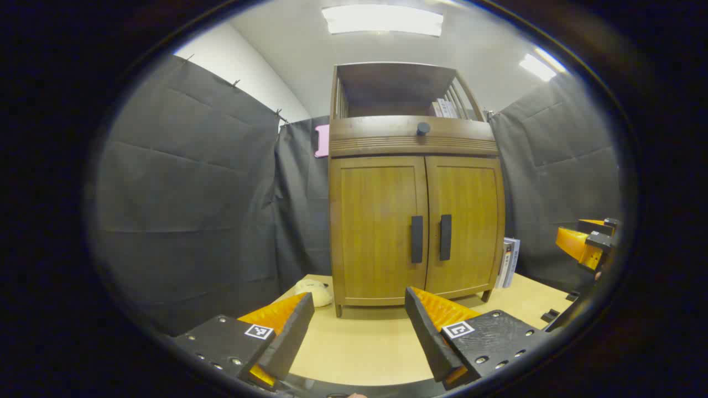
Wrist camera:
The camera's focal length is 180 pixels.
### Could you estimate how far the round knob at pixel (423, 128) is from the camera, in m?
0.472

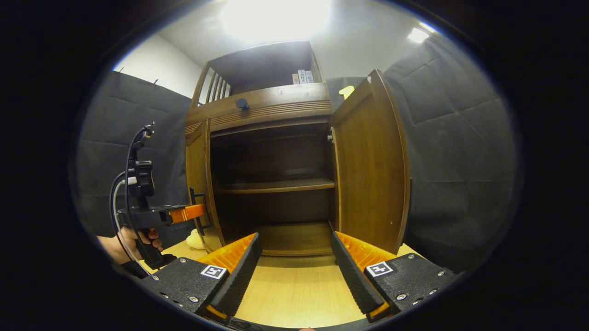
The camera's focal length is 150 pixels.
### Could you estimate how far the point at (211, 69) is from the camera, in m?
0.608

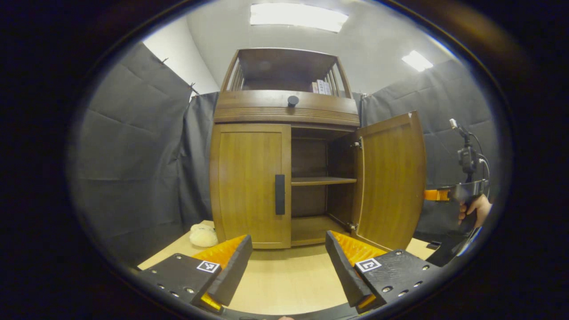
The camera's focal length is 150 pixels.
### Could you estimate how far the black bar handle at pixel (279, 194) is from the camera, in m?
0.463

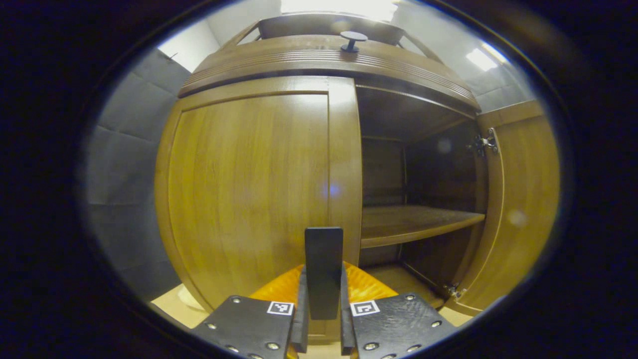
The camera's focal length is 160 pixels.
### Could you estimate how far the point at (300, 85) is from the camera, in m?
0.162

